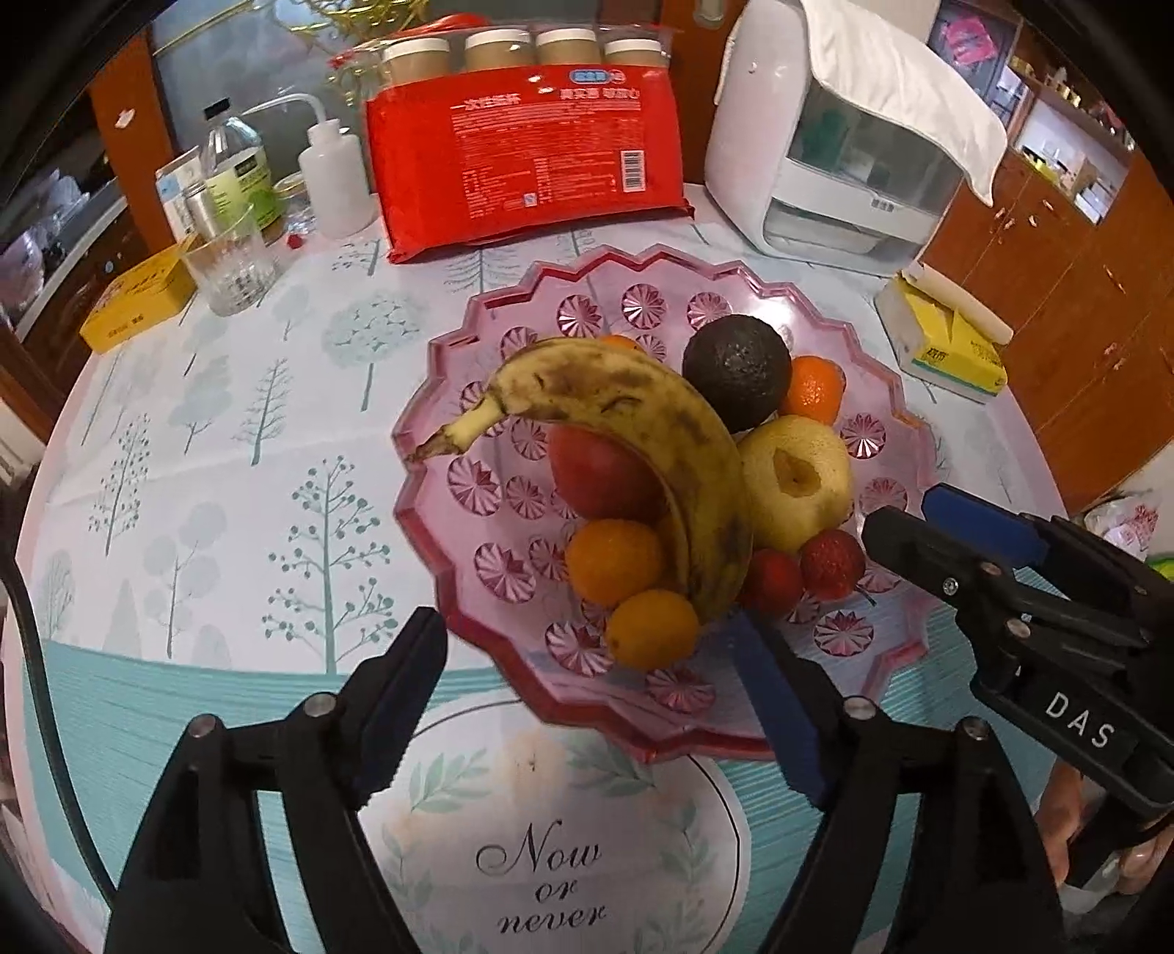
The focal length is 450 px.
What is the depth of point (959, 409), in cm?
32.1
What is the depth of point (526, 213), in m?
0.32
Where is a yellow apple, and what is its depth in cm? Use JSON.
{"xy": [797, 465], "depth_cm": 19.8}
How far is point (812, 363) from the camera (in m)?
0.22
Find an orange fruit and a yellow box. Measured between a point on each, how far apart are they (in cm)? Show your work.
Orange fruit: pixel (613, 558), depth: about 17.6 cm
Yellow box: pixel (939, 346), depth: about 29.0 cm
Difference in the image plane: about 34.0 cm
Depth difference = 29.0 - 17.6 = 11.4 cm
Total distance = sqrt(difference in the image plane^2 + depth difference^2) = sqrt(34.0^2 + 11.4^2) = 35.9 cm
